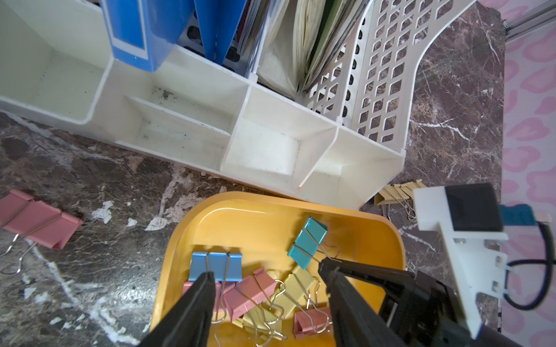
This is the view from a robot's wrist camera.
The left-right offset of the box near [180, 240] with respect to the end effector is 2.7 inches left.
In the gripper's forward direction, the gap from the tips to the box near [180, 240] measures 1.9 inches.
